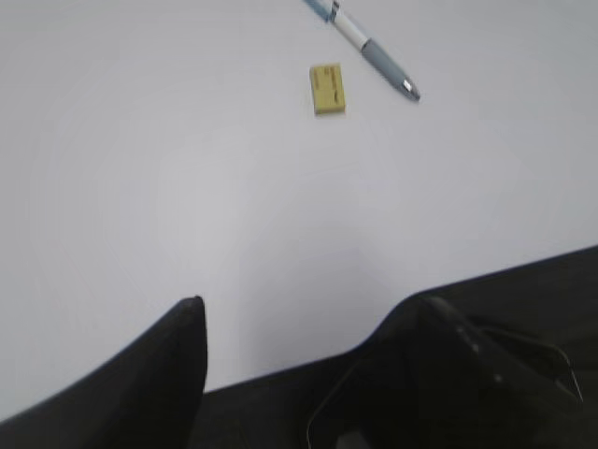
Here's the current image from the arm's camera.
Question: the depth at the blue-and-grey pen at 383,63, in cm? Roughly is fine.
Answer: approx. 33cm

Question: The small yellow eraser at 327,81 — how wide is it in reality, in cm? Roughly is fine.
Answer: approx. 2cm

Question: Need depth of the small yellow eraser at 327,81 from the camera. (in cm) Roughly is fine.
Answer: approx. 32cm

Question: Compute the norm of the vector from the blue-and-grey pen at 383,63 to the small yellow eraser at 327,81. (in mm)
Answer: approx. 44mm

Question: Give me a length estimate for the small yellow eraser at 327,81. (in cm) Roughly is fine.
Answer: approx. 3cm

